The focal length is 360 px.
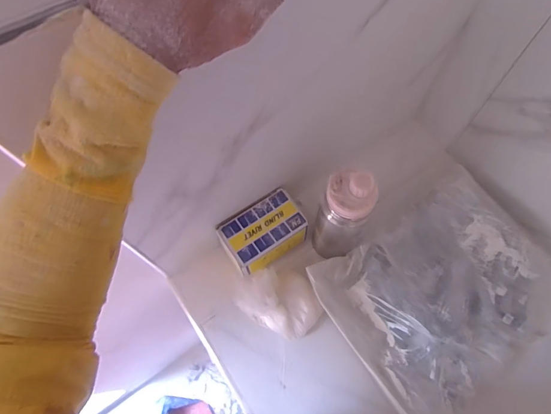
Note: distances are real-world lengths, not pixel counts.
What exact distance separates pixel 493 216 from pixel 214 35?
0.606 m

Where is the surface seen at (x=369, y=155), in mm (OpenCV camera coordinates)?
(215, -119, 814)

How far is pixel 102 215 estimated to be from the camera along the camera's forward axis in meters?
0.252

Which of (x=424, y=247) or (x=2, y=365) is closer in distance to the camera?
(x=2, y=365)

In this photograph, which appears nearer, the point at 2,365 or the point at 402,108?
the point at 2,365

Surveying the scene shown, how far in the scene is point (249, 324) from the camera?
629 mm

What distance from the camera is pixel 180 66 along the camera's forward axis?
0.222 meters

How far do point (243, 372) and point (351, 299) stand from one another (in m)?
0.221

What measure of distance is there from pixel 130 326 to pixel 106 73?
1180 mm

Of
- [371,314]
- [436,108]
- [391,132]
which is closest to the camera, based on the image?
[371,314]

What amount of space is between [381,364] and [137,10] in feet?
1.777

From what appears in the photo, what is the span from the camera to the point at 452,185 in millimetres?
684

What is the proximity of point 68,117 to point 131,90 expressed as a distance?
4.3cm

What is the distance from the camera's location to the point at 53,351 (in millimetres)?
256

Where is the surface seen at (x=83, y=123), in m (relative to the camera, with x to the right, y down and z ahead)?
(-0.113, -0.049, 0.220)

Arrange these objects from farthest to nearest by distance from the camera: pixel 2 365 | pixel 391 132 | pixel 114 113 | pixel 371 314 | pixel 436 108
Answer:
pixel 391 132 > pixel 436 108 > pixel 371 314 > pixel 2 365 > pixel 114 113

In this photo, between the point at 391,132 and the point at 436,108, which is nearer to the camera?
the point at 436,108

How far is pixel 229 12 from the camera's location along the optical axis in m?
0.205

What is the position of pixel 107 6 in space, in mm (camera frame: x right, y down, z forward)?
(-94, -113, 210)

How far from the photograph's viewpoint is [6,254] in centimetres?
24.8

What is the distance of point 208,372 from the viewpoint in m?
1.462

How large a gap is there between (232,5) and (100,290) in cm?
22.6

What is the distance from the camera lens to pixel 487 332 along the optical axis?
1.742 feet
